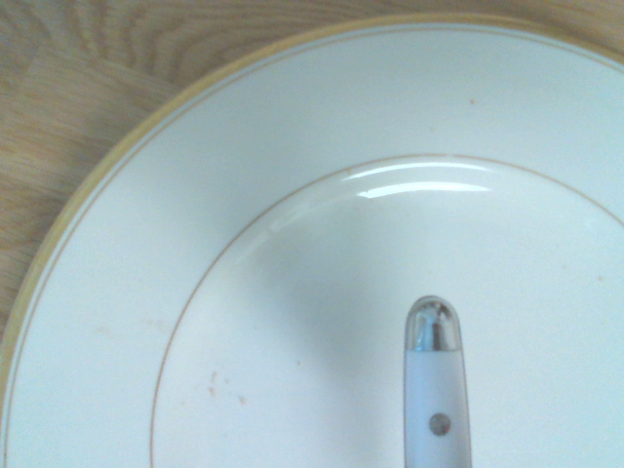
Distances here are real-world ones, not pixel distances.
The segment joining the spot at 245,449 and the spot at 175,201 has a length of 3.1 inches.
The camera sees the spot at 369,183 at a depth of 7.4 inches.
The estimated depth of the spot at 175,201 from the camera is 7.2 inches.
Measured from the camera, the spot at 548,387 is 7.3 inches away.
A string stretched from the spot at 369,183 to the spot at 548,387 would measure 3.3 inches.
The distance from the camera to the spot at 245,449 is 7.2 inches.
